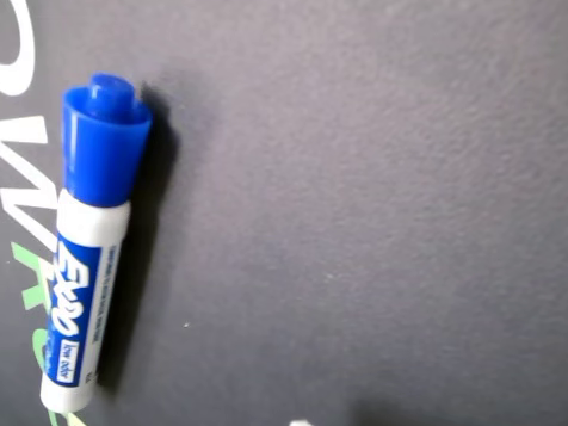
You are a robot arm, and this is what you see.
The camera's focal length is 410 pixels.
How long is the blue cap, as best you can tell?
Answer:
approximately 3.0 cm
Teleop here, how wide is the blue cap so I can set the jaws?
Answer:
approximately 1.7 cm
